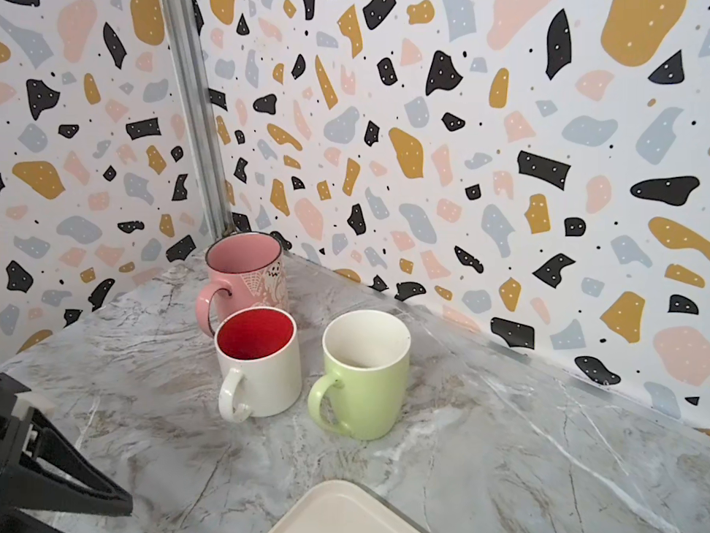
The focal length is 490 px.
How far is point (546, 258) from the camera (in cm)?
54.1
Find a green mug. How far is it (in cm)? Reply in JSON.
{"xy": [364, 380], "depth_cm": 43.4}
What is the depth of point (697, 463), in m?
0.46
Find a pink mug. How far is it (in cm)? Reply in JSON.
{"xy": [247, 255], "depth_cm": 58.2}
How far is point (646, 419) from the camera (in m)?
0.51
